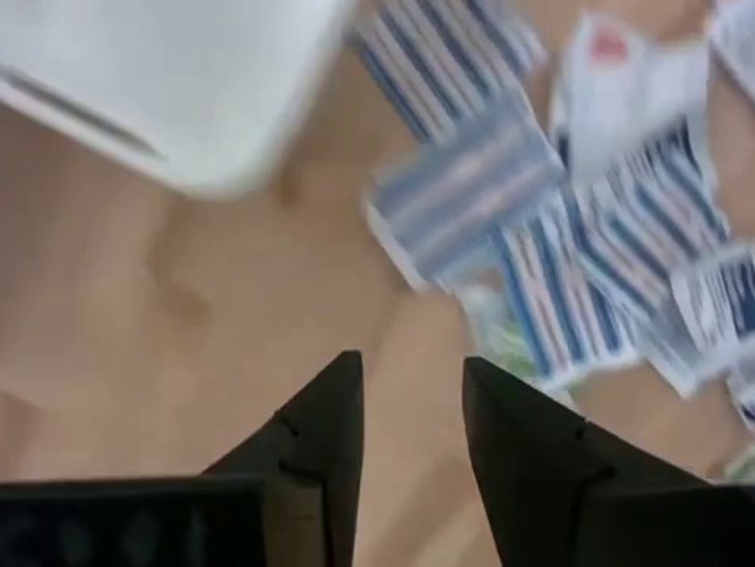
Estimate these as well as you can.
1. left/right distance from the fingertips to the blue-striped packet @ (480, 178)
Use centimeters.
3.9cm right
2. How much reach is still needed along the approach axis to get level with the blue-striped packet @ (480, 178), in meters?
about 0.137m
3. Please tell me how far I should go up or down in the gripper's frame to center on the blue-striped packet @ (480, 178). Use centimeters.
2.3cm up
